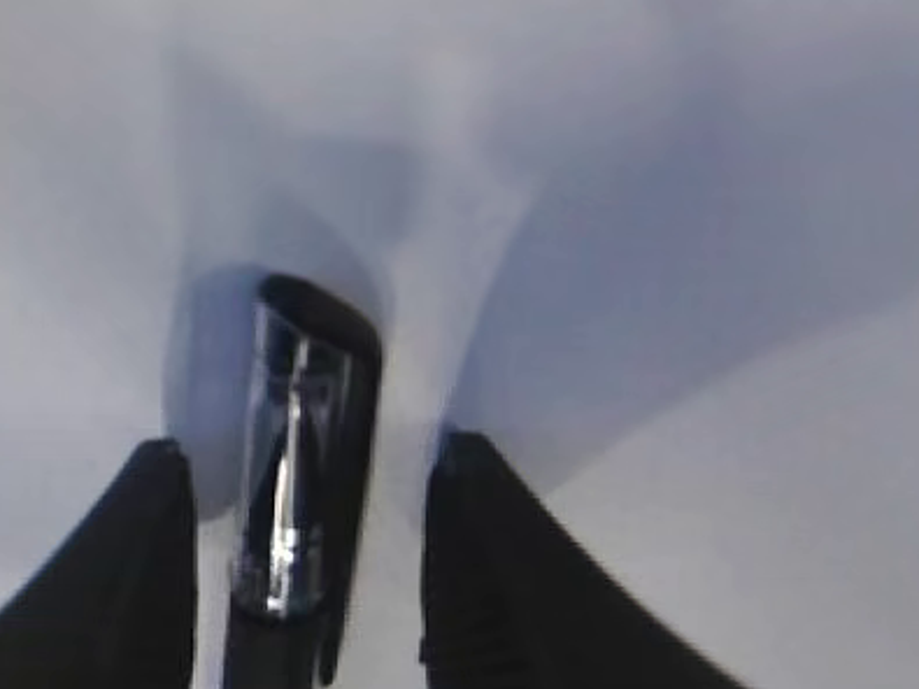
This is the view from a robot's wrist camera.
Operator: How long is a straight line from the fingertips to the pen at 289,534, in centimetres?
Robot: 0.7 cm in a straight line.
